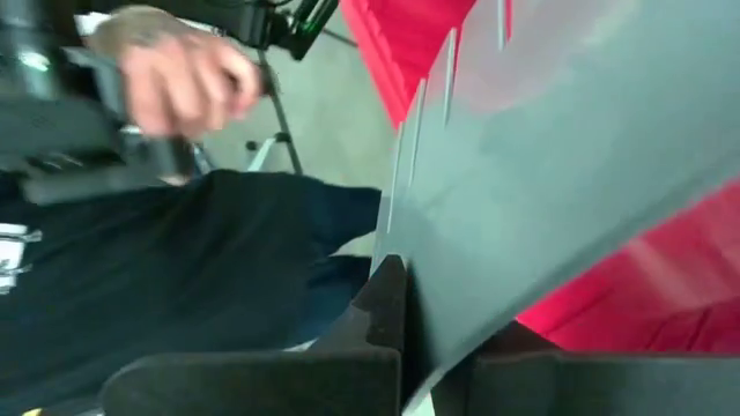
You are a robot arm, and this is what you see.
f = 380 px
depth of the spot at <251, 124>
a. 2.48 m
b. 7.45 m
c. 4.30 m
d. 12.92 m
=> a. 2.48 m
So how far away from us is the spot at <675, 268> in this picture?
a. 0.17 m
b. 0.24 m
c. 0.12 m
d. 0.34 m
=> d. 0.34 m
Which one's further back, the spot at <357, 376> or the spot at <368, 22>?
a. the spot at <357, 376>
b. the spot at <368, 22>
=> b. the spot at <368, 22>
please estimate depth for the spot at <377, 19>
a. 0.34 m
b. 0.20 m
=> a. 0.34 m
